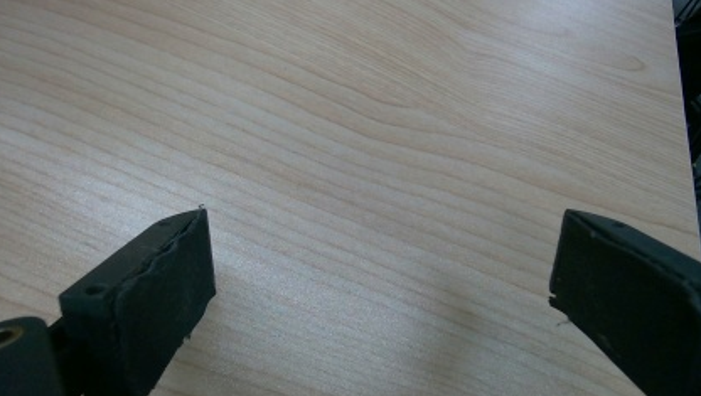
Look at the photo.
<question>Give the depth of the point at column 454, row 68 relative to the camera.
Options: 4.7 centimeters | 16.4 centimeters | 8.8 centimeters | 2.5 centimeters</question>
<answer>16.4 centimeters</answer>
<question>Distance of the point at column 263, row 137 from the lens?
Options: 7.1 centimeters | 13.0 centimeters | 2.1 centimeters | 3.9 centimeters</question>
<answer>13.0 centimeters</answer>
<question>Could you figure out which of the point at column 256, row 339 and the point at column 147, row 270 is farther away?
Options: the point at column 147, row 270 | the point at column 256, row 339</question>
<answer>the point at column 256, row 339</answer>
